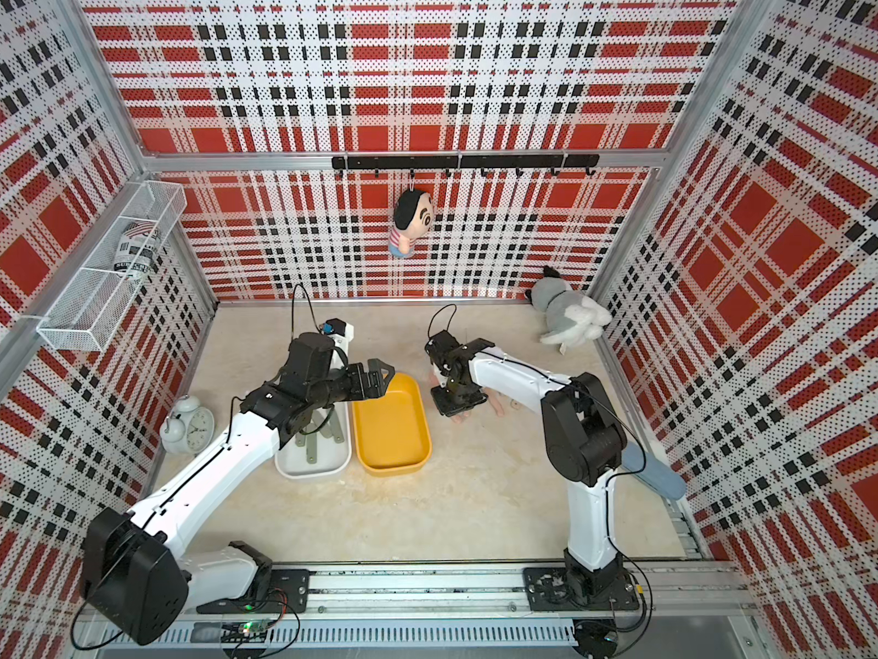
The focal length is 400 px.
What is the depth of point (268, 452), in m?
0.54
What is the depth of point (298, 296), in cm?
128.3
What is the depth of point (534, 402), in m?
0.59
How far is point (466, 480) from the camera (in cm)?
89.1
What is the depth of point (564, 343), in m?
1.09
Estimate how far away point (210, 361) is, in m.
1.10
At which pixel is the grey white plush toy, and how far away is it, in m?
(573, 318), 1.041 m
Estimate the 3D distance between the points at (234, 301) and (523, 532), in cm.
104.0
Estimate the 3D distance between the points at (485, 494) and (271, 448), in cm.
53.6
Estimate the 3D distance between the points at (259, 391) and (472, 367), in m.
0.36
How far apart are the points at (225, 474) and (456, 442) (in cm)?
59.3
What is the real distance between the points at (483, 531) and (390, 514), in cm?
19.1
